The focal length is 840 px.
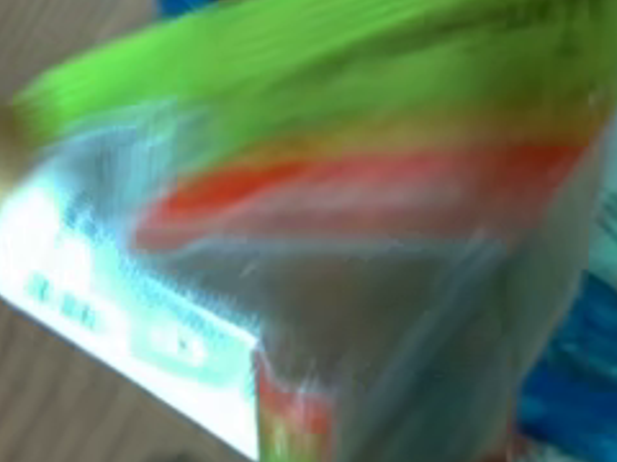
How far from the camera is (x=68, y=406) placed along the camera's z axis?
0.284 m

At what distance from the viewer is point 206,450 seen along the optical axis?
10.71 inches

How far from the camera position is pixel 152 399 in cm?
27.3

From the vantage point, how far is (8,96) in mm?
263

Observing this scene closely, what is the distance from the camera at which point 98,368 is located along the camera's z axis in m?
0.276

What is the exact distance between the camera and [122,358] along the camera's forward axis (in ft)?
0.747

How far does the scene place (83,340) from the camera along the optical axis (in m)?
0.231

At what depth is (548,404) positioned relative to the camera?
0.709 ft

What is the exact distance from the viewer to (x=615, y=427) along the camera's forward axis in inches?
8.47
